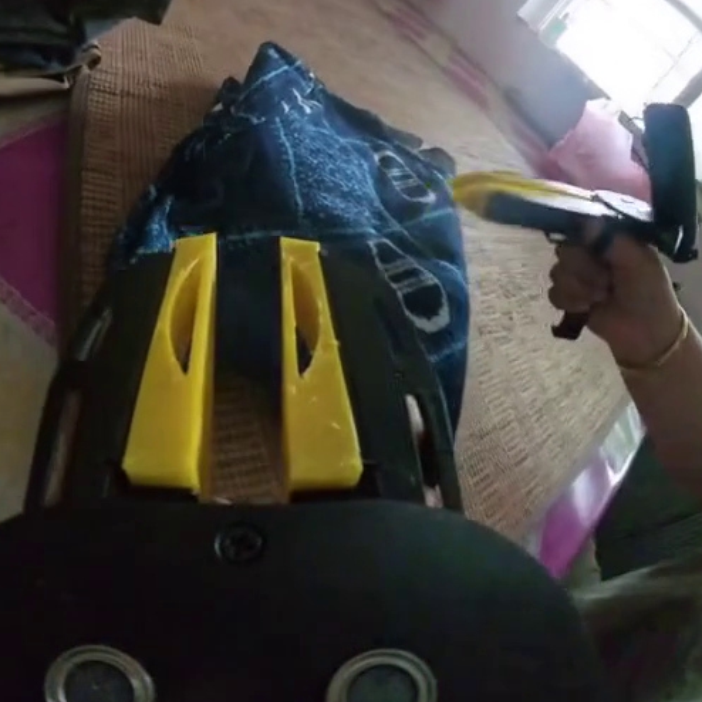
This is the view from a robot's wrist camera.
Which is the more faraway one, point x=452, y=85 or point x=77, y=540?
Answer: point x=452, y=85
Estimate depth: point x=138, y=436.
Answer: 7 cm
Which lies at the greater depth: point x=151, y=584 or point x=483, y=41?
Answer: point x=483, y=41
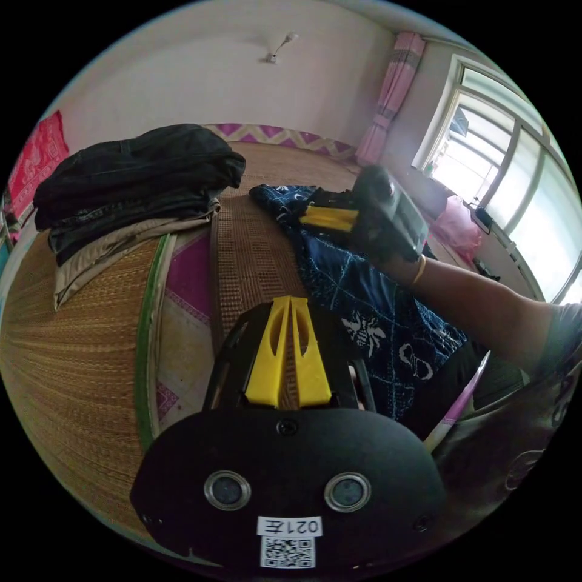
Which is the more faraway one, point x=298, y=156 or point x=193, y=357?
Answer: point x=298, y=156
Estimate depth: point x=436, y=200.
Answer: 109 cm
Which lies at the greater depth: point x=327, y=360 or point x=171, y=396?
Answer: point x=171, y=396
